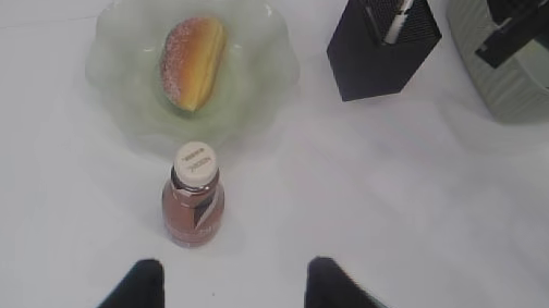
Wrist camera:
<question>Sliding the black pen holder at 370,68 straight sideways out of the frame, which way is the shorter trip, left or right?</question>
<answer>Right</answer>
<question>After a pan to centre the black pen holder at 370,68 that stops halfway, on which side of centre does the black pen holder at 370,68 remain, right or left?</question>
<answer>Right</answer>
